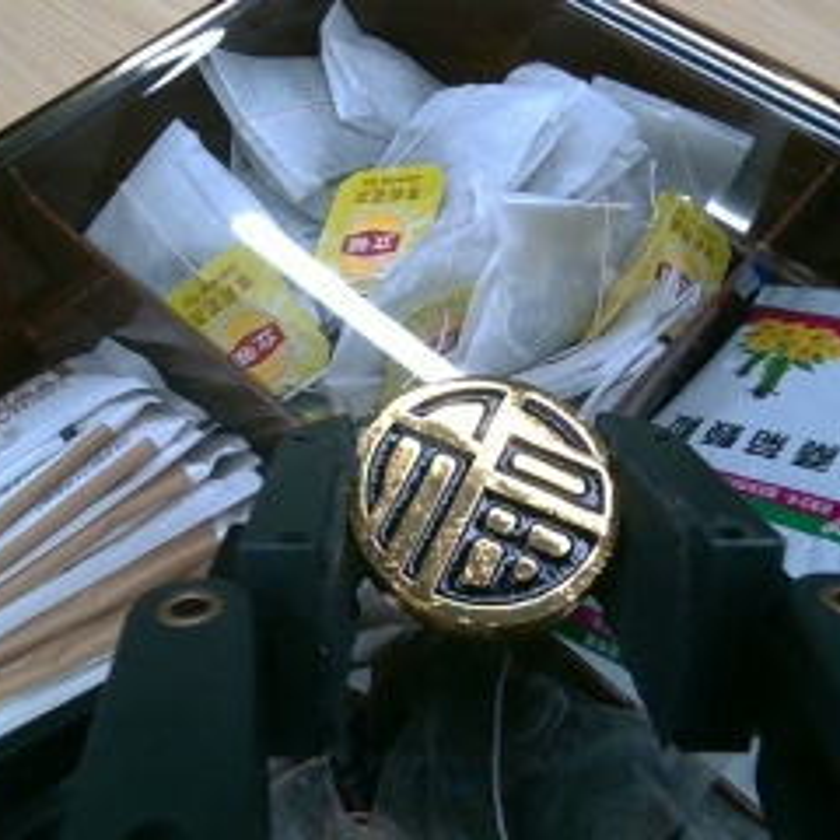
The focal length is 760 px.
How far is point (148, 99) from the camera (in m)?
0.167
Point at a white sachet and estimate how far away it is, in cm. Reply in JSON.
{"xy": [379, 85], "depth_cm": 18.7}
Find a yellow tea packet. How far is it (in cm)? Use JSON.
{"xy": [386, 204], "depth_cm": 16.3}
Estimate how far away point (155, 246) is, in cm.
16.6
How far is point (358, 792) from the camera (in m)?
0.106
